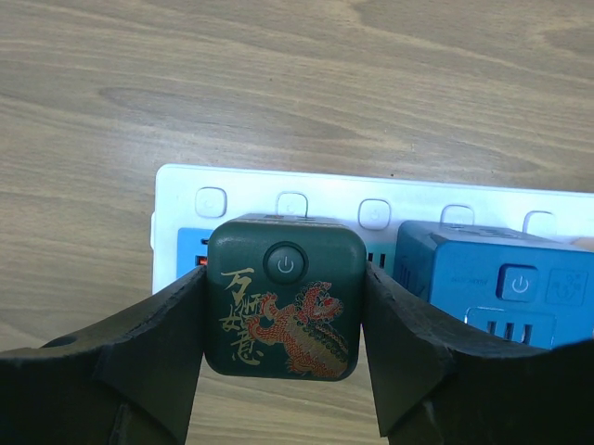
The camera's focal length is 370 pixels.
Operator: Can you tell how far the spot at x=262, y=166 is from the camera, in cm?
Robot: About 21.7 cm from the camera.
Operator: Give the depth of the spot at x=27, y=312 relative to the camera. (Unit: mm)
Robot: That's 232 mm.
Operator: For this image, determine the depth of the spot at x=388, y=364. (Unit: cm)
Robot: Somewhere near 10.3 cm.
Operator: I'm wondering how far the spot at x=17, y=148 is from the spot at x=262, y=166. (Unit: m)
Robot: Approximately 0.151 m.
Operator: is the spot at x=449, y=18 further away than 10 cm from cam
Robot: Yes.
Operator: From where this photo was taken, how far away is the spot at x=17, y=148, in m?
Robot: Maybe 0.222 m.
